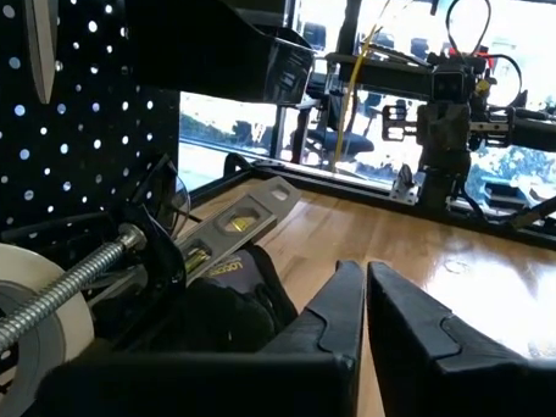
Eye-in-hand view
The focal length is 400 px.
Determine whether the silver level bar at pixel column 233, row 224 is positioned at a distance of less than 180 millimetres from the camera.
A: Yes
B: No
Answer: B
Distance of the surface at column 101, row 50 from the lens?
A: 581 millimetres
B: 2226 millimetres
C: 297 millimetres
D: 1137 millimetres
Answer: C
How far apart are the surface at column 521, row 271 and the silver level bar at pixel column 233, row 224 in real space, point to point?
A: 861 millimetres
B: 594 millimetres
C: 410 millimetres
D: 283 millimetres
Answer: C
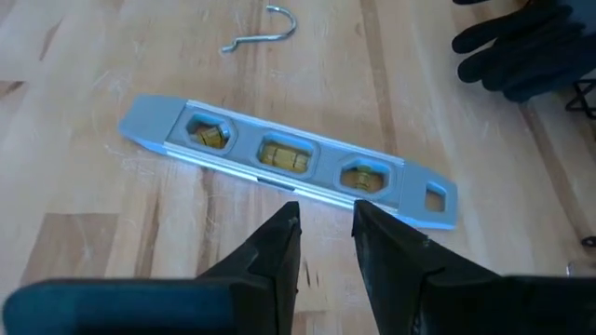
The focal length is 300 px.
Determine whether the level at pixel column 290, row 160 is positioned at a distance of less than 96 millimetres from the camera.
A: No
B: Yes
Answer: A
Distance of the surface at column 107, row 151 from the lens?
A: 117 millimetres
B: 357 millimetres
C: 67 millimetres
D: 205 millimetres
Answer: D
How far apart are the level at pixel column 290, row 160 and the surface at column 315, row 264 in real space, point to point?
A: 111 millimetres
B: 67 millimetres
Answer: B
